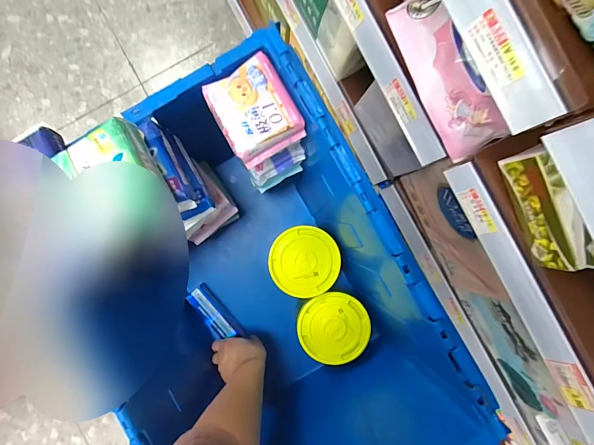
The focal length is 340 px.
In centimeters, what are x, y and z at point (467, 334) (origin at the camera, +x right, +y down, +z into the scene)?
(36.6, 24.2, 77.8)

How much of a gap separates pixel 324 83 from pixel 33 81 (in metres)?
1.185

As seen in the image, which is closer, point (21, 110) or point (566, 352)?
point (566, 352)

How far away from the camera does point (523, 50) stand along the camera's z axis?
0.302 m

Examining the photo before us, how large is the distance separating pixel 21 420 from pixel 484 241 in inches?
67.60

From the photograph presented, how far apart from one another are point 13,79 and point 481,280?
165.6 cm

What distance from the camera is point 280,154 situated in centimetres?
52.0

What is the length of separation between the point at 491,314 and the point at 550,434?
0.901ft

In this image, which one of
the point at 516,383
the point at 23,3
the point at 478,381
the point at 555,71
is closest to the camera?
the point at 555,71

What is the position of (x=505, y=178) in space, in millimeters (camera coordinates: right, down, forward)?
(251, -54, 439)

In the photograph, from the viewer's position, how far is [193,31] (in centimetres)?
124.4

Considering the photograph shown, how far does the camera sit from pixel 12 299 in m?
1.382

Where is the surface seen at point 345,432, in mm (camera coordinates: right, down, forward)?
(75, 335, 554)

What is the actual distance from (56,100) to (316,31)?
1.097m

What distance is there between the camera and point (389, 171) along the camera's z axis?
2.456 feet

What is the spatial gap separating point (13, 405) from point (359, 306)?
1507 millimetres

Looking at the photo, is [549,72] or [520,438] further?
[520,438]

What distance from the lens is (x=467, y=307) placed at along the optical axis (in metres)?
0.739

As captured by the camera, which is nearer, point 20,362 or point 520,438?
point 520,438

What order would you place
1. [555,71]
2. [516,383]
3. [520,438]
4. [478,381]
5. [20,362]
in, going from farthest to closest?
[20,362] → [520,438] → [516,383] → [478,381] → [555,71]

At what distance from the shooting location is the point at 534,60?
0.300 m

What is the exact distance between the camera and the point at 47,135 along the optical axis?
0.380m

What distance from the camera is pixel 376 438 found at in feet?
1.711
